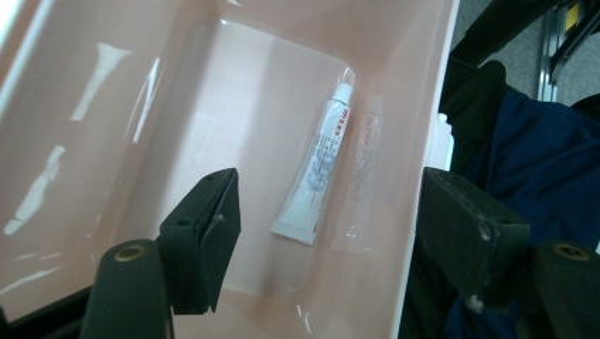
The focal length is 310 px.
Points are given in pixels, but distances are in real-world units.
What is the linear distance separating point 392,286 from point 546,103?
355mm

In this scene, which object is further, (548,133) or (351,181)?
(548,133)

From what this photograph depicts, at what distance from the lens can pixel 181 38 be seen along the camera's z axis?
23.9cm

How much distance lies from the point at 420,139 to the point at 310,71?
149mm

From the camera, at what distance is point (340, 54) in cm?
26.1

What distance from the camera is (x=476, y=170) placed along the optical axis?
330mm

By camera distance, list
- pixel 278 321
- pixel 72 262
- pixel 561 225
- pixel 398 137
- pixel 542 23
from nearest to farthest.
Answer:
pixel 398 137, pixel 72 262, pixel 278 321, pixel 561 225, pixel 542 23

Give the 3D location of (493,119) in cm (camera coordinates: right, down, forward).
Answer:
(21.6, -5.7, 34.2)

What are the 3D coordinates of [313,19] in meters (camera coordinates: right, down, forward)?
(0.010, -0.115, 0.233)

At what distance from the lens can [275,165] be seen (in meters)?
0.247

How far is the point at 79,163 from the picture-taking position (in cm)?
17.6

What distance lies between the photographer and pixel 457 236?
0.261 ft

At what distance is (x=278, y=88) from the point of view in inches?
10.05

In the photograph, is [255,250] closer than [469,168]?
Yes

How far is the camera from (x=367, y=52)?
0.245 metres

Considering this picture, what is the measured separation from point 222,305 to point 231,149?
118 millimetres

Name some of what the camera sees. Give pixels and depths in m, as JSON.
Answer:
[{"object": "white tube", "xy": [319, 165], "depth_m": 0.238}]

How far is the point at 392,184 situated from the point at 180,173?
0.157m
